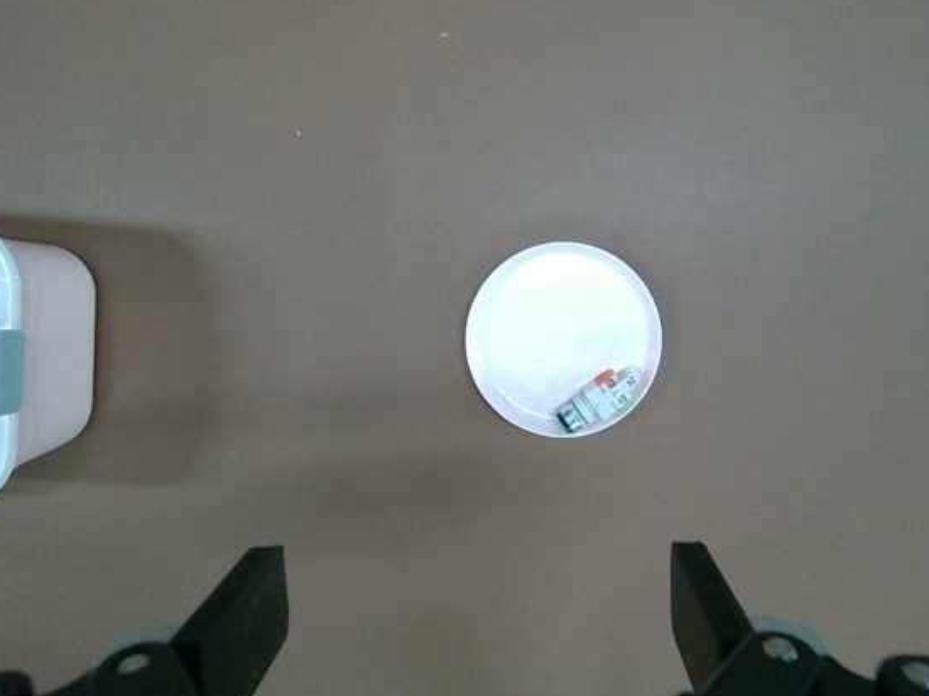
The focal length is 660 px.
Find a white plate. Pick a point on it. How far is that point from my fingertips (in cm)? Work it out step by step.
Where the fingertips would meet: at (479, 556), depth: about 16.4 cm
White plate: at (561, 315), depth: about 63.0 cm
Forward = object depth - fingertip depth = 63.0 - 16.4 = 46.6 cm
Right of the fingertips: about 4.8 cm
Down from the fingertips: about -6.3 cm
Total distance = sqrt(forward^2 + right^2 + down^2) = sqrt(46.6^2 + 4.8^2 + (-6.3)^2) = 47.3 cm
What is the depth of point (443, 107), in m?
0.622
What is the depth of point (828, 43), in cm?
60.9
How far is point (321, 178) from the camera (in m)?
0.629
